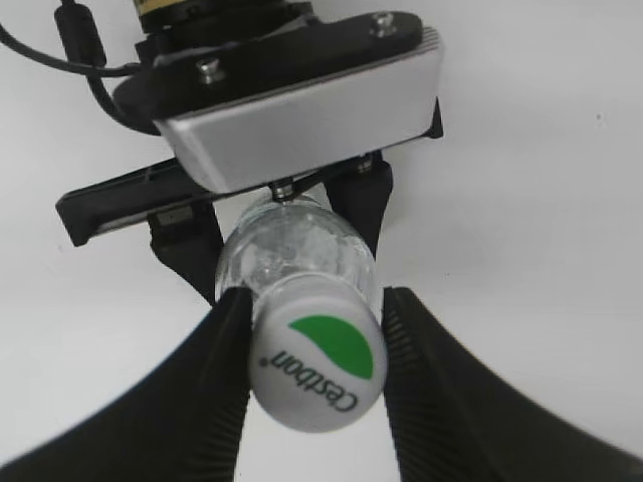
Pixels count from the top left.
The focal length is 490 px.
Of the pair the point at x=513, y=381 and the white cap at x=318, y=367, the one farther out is the point at x=513, y=381.
